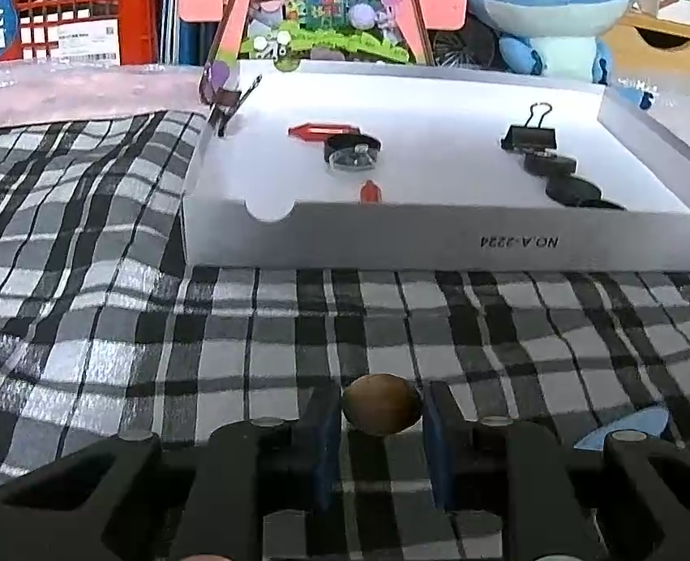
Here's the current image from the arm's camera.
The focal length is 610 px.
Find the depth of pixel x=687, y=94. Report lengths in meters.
0.533
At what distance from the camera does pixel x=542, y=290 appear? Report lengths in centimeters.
26.2
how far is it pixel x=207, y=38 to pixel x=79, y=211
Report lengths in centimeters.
29.3
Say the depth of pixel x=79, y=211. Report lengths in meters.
0.283
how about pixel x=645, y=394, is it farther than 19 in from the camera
No
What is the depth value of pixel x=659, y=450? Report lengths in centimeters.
8.4
